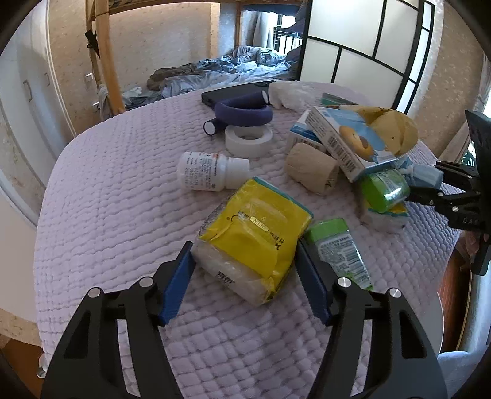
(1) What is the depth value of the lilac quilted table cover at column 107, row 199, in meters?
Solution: 0.147 m
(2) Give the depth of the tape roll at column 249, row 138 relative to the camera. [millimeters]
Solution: 195 mm
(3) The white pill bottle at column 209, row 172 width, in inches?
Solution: 1.2 in
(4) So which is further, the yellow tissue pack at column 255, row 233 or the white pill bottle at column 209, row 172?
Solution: the white pill bottle
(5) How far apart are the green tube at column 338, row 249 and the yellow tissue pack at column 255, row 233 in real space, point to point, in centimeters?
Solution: 5.9 cm
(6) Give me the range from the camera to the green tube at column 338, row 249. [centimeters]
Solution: 11.3 cm
